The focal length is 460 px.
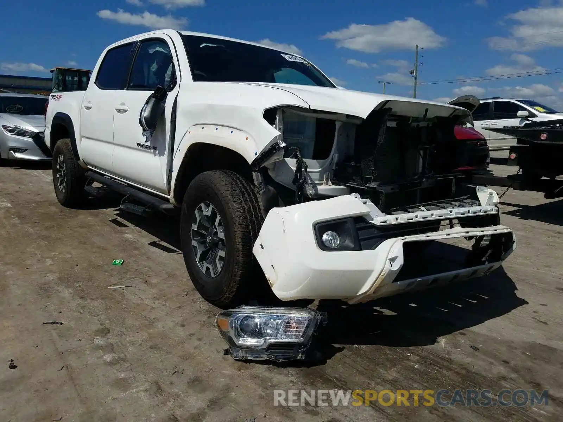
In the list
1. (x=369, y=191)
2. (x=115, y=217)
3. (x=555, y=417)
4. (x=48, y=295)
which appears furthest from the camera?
(x=115, y=217)

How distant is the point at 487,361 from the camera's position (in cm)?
276

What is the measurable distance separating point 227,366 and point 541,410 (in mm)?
1651

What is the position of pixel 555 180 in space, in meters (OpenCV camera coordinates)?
(3.73, -0.41, 6.27)

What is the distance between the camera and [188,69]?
3742mm

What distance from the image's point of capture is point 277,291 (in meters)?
2.53

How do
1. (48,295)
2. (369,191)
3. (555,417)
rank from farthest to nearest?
(48,295) → (369,191) → (555,417)

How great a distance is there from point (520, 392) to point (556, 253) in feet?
10.1

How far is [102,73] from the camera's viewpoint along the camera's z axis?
5.21 metres

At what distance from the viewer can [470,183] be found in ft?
12.1

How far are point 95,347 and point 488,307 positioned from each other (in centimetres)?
283

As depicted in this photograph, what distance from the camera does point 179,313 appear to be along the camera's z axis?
3.27 meters

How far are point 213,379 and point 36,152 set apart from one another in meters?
9.14

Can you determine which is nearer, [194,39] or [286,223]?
[286,223]

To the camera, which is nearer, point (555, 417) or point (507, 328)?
point (555, 417)

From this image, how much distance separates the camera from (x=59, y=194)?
6371 millimetres

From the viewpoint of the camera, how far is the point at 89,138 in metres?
5.27

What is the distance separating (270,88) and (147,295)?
6.12 ft

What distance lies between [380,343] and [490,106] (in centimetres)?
1287

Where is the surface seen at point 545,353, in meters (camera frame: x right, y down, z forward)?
(1.66, 0.90, 2.90)

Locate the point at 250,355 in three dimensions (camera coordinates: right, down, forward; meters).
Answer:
(-0.18, 0.82, 2.62)

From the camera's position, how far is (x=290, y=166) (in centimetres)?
278

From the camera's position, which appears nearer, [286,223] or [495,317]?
[286,223]
